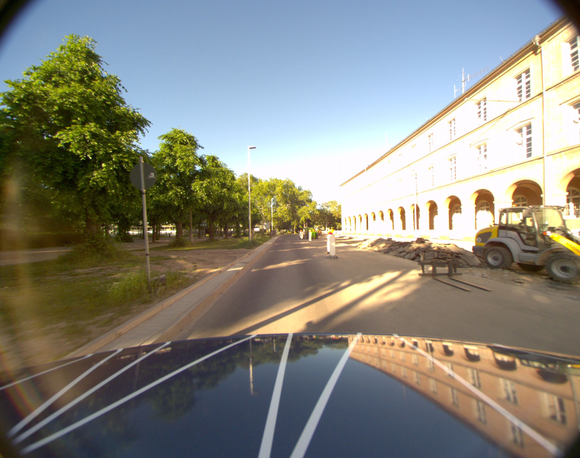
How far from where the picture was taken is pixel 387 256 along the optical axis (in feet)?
39.6

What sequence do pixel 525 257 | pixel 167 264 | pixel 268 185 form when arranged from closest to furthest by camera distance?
pixel 525 257 < pixel 167 264 < pixel 268 185

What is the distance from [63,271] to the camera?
299 inches

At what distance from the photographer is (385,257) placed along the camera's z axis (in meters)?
11.6

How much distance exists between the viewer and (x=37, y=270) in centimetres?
796

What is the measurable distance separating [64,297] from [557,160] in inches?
937

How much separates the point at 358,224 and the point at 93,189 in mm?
44629

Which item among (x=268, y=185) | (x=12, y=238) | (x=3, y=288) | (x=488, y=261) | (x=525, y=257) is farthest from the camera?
(x=268, y=185)

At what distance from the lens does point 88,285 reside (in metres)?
5.74

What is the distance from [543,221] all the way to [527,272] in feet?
7.22

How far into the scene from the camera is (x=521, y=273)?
792cm

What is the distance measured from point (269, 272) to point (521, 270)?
9824mm

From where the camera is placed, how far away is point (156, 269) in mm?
8344

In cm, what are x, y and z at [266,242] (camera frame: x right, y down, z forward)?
(-265, 123, 2169)

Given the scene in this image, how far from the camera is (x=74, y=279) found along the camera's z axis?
6516 mm

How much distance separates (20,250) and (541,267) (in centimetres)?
3279

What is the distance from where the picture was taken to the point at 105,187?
28.1 feet

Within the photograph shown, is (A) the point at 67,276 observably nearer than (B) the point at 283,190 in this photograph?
Yes

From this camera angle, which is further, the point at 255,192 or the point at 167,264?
the point at 255,192

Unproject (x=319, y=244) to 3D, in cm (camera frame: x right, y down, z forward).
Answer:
(298, 142, 2123)

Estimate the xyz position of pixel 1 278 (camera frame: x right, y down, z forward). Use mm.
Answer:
(-9290, 1524, 6527)

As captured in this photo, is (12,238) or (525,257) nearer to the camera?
(525,257)

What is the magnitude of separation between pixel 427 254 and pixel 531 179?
471 inches
